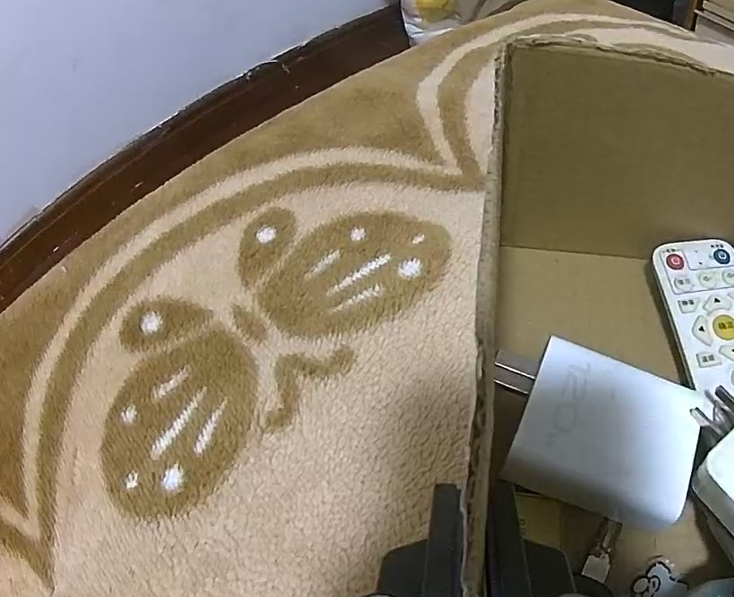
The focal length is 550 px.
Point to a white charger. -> (602, 443)
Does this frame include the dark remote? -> No.
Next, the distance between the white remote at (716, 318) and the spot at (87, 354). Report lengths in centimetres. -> 30.2 cm.
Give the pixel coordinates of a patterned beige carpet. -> (123, 358)
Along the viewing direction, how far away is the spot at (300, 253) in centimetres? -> 28.3 cm.
